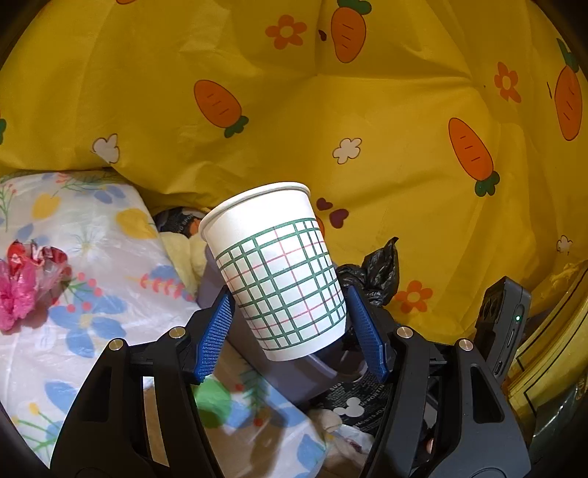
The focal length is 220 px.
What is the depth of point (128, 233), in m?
0.268
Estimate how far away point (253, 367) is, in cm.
23.0
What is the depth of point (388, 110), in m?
0.388
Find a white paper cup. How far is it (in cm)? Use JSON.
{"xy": [264, 238], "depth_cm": 9.3}
